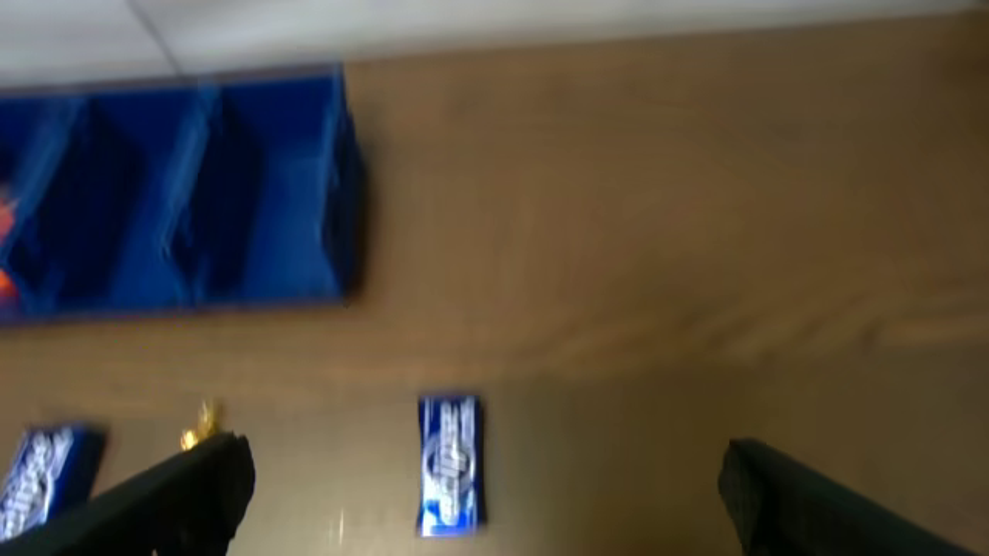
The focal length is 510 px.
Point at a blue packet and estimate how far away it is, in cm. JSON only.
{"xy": [452, 501], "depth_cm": 28.6}
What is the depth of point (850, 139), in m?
0.440
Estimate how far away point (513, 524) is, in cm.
29.9
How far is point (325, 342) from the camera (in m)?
0.359
